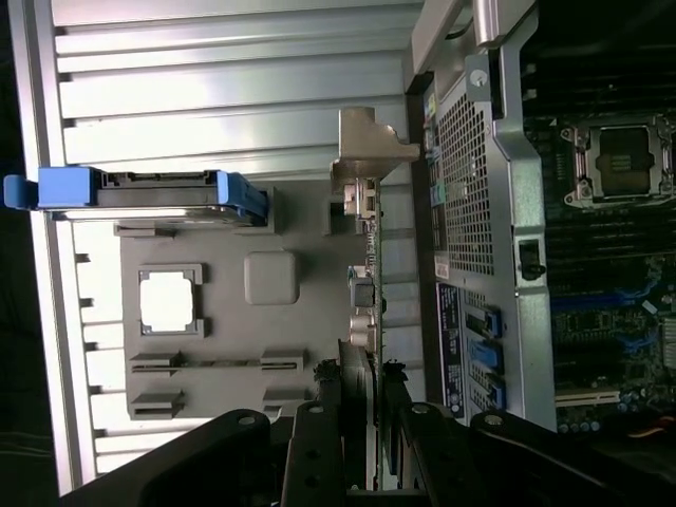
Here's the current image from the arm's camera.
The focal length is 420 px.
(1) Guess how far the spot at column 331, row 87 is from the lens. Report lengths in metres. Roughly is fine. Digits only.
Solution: 0.36
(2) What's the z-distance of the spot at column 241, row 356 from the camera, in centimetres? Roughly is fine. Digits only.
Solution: 36
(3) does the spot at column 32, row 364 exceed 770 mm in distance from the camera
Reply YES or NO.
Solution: YES
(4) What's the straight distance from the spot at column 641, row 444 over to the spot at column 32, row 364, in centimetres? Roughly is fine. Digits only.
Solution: 150
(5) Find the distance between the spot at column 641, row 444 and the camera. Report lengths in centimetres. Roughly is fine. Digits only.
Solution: 34
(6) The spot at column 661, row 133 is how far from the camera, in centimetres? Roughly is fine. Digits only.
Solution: 35
